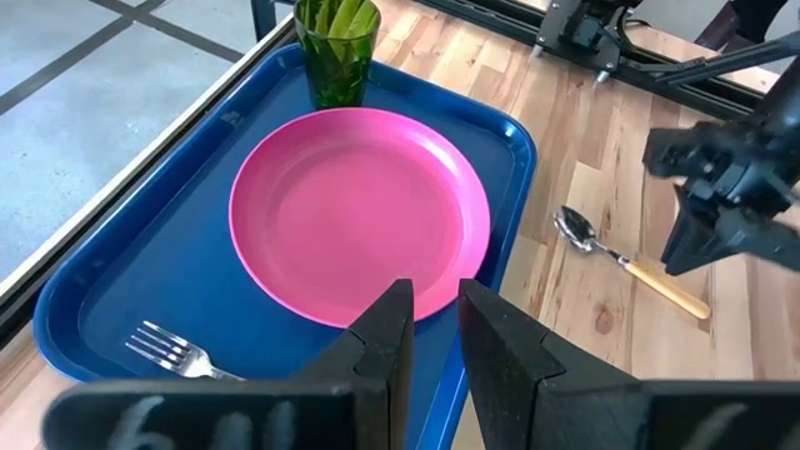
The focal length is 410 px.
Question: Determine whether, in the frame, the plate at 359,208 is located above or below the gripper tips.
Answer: above

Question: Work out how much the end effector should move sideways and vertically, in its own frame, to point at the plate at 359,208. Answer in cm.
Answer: left by 5.7cm, down by 7.0cm

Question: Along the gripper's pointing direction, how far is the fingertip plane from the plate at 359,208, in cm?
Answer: 31.0cm

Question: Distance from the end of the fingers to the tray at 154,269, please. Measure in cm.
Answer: 35.2cm

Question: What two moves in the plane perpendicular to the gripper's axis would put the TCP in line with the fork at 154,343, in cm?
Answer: left by 21.9cm, down by 15.0cm

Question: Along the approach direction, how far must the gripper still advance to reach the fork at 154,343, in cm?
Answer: 18.6cm

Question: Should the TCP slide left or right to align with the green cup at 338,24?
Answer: left

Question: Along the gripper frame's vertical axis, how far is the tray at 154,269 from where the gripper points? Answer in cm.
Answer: down by 10.6cm

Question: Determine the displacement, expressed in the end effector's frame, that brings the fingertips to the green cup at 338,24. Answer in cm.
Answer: left by 8.4cm, up by 11.6cm, forward by 40.4cm

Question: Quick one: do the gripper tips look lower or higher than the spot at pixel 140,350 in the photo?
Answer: higher

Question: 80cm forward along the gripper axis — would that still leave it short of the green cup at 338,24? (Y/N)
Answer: N

